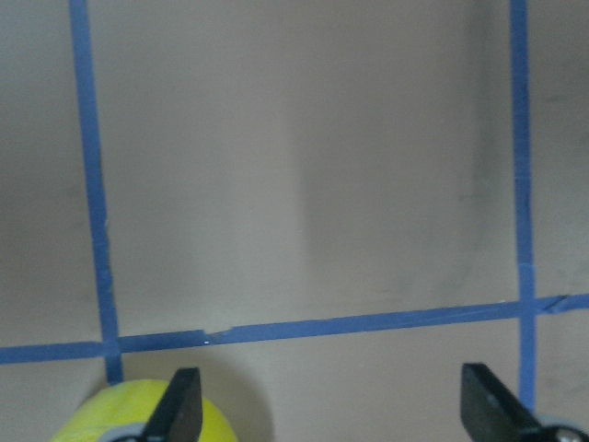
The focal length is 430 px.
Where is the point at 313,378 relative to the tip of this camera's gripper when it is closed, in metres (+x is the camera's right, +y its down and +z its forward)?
(-0.002, 0.034, 0.091)

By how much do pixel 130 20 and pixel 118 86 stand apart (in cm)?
3.6

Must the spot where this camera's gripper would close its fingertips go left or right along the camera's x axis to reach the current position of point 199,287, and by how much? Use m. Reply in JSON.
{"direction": "left", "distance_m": 0.068}

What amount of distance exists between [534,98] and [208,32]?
0.613 feet

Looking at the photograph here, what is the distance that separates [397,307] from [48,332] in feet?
0.666

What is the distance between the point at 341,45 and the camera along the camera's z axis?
0.237 meters

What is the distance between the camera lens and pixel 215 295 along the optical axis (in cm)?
24.7

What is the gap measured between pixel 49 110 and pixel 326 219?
0.547 ft

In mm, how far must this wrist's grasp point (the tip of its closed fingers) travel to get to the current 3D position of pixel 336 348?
92

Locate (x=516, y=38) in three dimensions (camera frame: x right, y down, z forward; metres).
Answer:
(0.124, -0.104, 0.239)

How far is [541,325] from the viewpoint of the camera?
0.827 feet

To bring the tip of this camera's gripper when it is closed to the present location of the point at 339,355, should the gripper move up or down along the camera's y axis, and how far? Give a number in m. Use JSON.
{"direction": "down", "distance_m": 0.021}

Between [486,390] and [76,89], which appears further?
[76,89]

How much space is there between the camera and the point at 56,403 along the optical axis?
250 mm

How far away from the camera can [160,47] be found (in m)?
0.236

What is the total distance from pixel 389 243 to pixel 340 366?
0.078m

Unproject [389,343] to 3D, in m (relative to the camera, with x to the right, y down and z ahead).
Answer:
(0.055, 0.071, 0.251)

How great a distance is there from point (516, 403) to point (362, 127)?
163 mm

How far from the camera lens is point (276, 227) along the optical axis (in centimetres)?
24.5

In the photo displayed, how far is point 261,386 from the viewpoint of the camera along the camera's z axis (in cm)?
25.1

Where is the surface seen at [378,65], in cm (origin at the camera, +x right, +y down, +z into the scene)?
(4.6, -8.8, 23.9)

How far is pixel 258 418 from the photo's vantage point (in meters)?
0.253

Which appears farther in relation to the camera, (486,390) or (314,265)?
(314,265)

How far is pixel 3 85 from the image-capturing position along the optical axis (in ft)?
0.774
